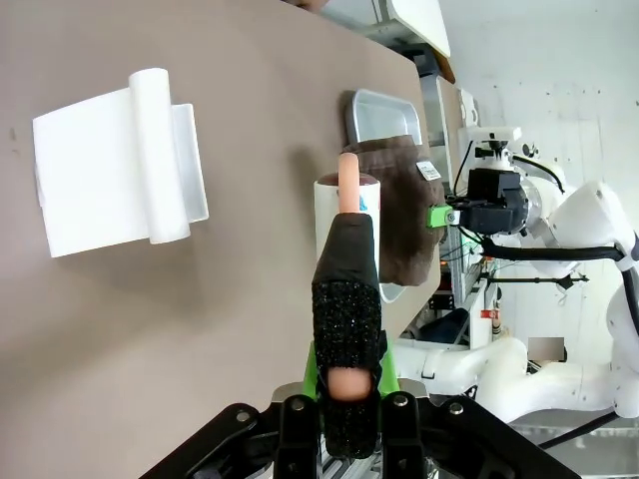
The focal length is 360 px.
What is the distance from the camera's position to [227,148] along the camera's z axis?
35.4cm

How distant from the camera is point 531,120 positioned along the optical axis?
9.312 feet

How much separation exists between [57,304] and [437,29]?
135.8cm

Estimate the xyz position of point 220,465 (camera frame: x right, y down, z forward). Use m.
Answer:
(-0.026, 0.058, 0.081)

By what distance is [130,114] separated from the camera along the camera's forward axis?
0.20m

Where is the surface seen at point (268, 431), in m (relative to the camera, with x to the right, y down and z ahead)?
(-0.015, 0.053, 0.093)

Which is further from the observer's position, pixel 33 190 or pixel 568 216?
pixel 568 216

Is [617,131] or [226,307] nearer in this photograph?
[226,307]

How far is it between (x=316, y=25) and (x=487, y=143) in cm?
30.8

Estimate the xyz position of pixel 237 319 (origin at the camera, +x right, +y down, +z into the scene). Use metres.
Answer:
(-0.086, 0.077, 0.364)

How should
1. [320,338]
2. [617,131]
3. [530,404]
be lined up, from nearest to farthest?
[320,338]
[530,404]
[617,131]

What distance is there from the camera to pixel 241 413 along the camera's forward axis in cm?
9.4

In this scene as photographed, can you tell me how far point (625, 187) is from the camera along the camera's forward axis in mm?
2379

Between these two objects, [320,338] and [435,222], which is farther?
[435,222]

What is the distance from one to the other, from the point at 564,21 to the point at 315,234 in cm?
353.8

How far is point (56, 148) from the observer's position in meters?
0.20

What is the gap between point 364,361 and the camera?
0.10 meters

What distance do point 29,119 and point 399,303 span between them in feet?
2.22

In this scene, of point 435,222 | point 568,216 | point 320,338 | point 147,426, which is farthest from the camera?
point 568,216

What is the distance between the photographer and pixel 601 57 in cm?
219.5

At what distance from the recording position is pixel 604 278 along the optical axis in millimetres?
2662

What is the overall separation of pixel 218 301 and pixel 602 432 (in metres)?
4.02

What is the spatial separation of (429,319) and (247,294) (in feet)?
7.09
